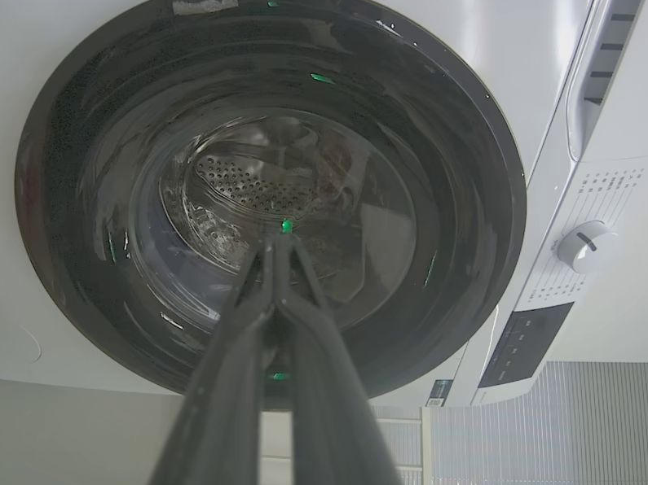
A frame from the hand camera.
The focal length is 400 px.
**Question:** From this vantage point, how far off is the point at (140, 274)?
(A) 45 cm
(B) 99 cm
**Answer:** A

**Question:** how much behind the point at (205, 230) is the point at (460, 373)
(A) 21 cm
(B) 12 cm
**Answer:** B

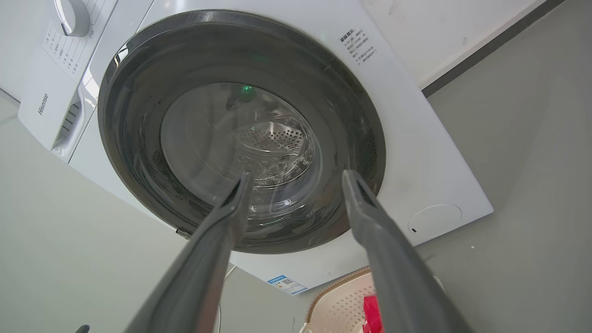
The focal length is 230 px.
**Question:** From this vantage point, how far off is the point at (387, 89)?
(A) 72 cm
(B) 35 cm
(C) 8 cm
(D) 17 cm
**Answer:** B

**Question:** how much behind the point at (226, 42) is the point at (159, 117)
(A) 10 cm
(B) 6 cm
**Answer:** A

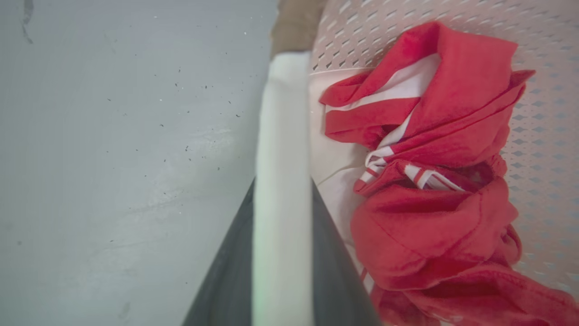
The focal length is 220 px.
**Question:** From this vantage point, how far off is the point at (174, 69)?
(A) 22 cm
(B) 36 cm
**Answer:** A

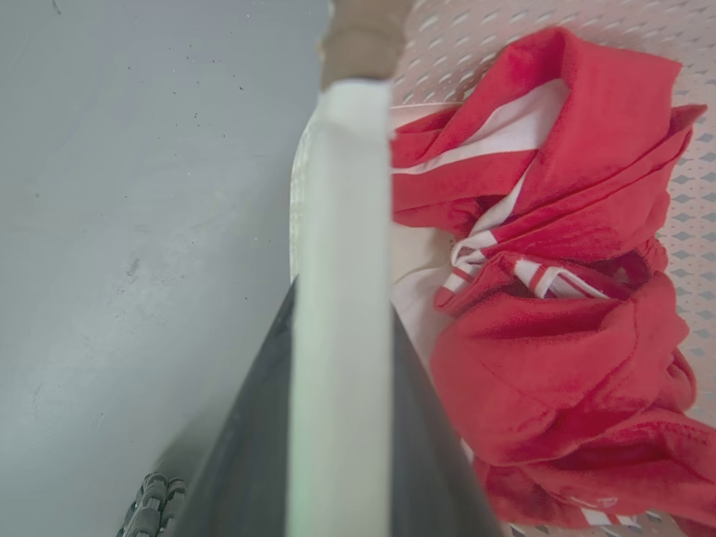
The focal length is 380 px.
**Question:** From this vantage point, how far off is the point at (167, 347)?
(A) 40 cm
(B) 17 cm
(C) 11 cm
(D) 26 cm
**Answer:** A

